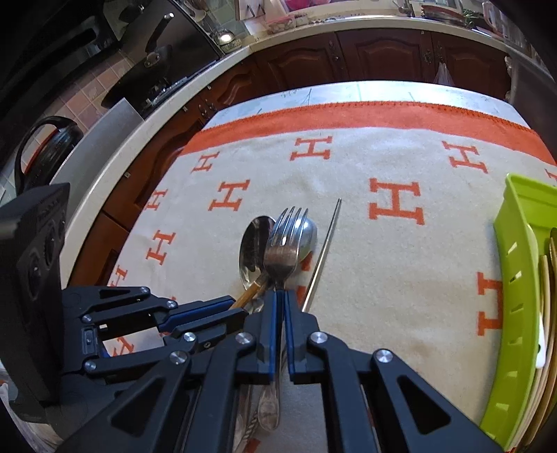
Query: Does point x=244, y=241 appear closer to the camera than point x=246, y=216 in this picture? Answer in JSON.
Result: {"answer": true}
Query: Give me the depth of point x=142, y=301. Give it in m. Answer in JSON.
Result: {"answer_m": 0.120}
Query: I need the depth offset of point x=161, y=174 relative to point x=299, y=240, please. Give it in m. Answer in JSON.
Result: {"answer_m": 0.289}
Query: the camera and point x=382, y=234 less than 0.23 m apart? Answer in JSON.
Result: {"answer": true}
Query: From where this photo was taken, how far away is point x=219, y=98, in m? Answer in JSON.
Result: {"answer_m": 0.540}
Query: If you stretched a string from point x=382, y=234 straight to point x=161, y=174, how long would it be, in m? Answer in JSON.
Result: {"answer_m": 0.479}
